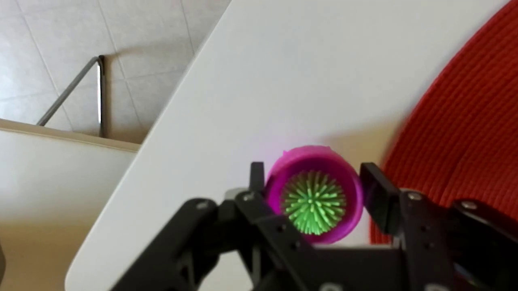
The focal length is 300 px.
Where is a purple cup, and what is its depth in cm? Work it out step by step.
Position in the image: (309, 156)
Endpoints: (278, 158), (355, 225)
Size in pixels = sqrt((355 - 278)^2 + (225 - 158)^2) = 102 px
Real size ≈ 5.7 cm
Depth = focal length * real size / size in pixels = 300 * 5.7 / 102 = 16.8 cm
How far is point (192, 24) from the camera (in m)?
0.860
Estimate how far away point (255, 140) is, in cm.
20.0
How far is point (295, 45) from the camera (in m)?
0.174
